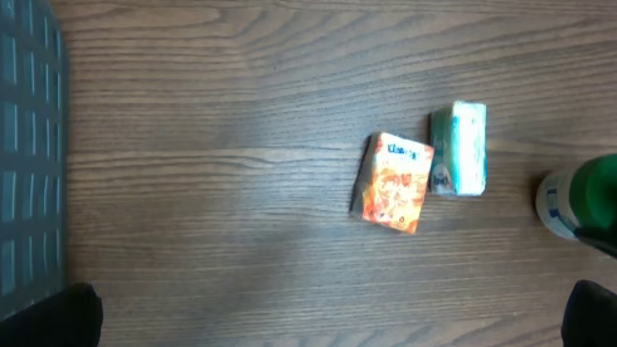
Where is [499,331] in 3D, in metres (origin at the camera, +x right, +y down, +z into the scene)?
(0.174, 0.143, 0.369)

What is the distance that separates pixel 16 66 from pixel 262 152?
0.177 meters

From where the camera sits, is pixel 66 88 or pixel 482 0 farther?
pixel 482 0

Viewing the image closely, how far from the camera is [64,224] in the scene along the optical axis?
32.3cm

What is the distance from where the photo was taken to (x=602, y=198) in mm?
292

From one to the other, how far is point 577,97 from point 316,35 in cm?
26.1

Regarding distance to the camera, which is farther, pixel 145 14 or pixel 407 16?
pixel 407 16

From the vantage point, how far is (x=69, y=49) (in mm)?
334

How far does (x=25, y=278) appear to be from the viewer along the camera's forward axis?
0.249 m

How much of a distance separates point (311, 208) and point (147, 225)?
0.135 metres

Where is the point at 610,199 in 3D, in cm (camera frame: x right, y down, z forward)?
(22.0, 1.9, 29.1)

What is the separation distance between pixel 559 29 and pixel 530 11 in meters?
0.035

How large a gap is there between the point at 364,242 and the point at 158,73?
0.742 feet

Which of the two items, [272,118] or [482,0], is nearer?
[272,118]

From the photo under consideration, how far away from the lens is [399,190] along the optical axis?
33.4cm

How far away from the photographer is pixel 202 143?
0.343 metres

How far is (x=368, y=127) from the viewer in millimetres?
362

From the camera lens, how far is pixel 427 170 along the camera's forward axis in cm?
34.0

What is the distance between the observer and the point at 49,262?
0.289 m

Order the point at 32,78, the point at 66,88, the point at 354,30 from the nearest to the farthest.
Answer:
the point at 32,78
the point at 66,88
the point at 354,30

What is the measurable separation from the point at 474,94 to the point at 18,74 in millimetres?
352

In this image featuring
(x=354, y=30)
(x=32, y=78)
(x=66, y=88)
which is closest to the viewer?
(x=32, y=78)

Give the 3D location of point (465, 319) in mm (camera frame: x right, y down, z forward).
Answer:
(141, 131, 366)
